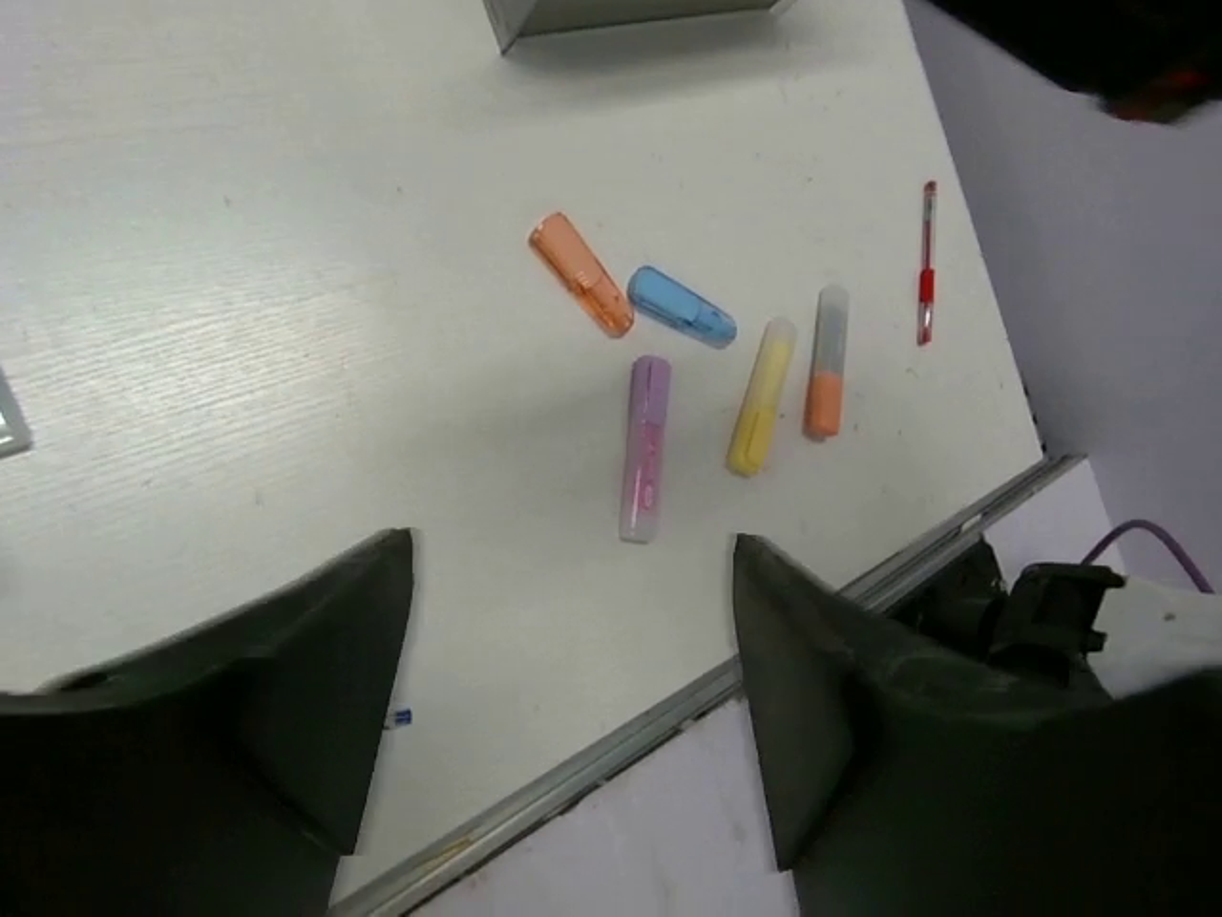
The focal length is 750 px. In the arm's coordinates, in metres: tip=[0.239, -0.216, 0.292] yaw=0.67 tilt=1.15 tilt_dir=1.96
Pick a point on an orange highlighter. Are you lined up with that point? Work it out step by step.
Orange highlighter: pixel (825, 390)
Where the gripper would land if it went straight down: (305, 582)
Gap right in the image ~ 0.346 m
Gap up in the image ~ 0.144 m
Image right, in the arm's axes = (cos(yaw), sin(yaw)) = (cos(0.67), sin(0.67)) = (0.784, 0.621)
Image up, in the arm's axes = (-sin(yaw), cos(yaw)) = (-0.621, 0.784)
Move = gap right * image right + gap up * image up = 0.346 * (0.784, 0.621) + 0.144 * (-0.621, 0.784) = (0.182, 0.328) m
New position = tip + move = (0.239, -0.216) + (0.182, 0.328) = (0.421, 0.112) m
Distance to move = sqrt(0.182**2 + 0.328**2) = 0.375 m
Lined up (within 0.02 m)? 0.375 >= 0.02, so no
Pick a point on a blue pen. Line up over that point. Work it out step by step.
Blue pen: pixel (655, 295)
Where the gripper would land if it went straight down: (305, 582)
Gap right in the image ~ 0.198 m
Gap up in the image ~ 0.187 m
Image right, in the arm's axes = (cos(yaw), sin(yaw)) = (cos(0.67), sin(0.67)) = (0.784, 0.621)
Image up, in the arm's axes = (-sin(yaw), cos(yaw)) = (-0.621, 0.784)
Move = gap right * image right + gap up * image up = 0.198 * (0.784, 0.621) + 0.187 * (-0.621, 0.784) = (0.039, 0.270) m
New position = tip + move = (0.239, -0.216) + (0.039, 0.270) = (0.278, 0.054) m
Distance to move = sqrt(0.039**2 + 0.270**2) = 0.273 m
Lined up before moving (within 0.02 m)? 0.273 >= 0.02, so no
